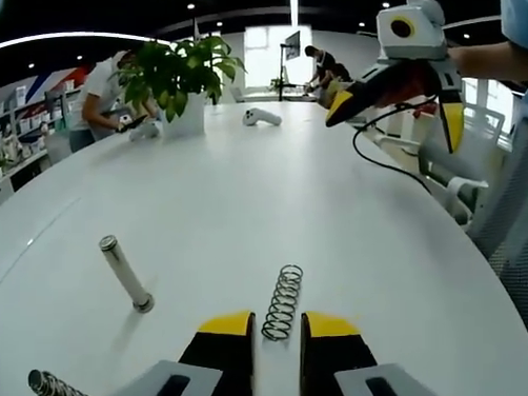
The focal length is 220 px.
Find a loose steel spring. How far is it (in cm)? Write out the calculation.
Position in the image: (283, 300)
Endpoints: (271, 299), (297, 307)
Size in the image = sqrt((297 - 271)**2 + (307 - 299)**2) = 27 px
True size ~ 1.7 cm
Depth = focal length * true size / size in the image = 220 * 1.7 / 27 = 13.9 cm
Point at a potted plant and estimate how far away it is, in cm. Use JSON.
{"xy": [176, 75], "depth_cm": 46.2}
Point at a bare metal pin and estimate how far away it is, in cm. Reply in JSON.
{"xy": [123, 272], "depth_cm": 10.4}
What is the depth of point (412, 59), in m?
0.177
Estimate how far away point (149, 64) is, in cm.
42.1
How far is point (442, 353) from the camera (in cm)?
8.8
